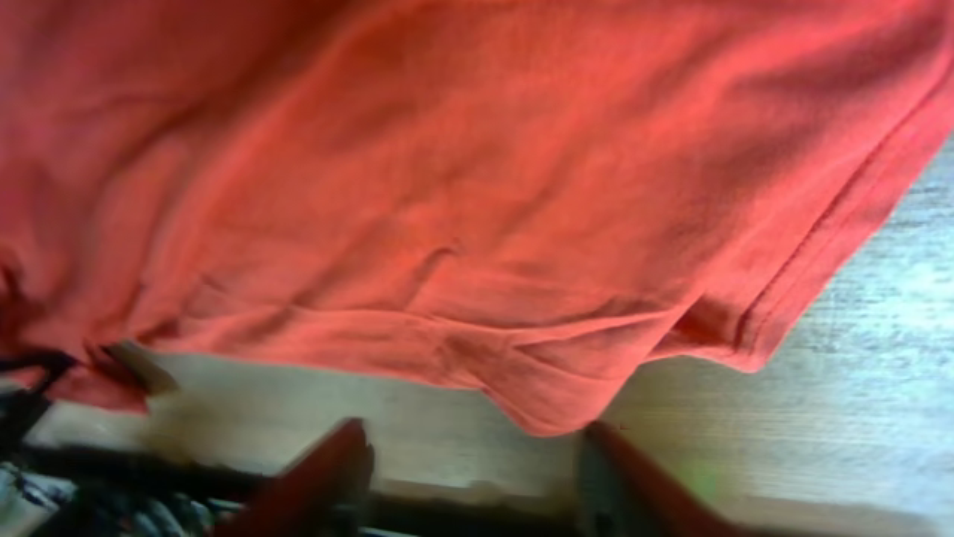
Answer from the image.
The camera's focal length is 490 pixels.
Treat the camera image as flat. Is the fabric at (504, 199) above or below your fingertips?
The fabric at (504, 199) appears above the fingertips in the camera image.
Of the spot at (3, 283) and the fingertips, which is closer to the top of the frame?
The spot at (3, 283) is closer to the top edge than the fingertips.
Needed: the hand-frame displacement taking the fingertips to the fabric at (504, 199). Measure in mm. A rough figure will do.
Go 11 mm right, 19 mm up and 104 mm forward.
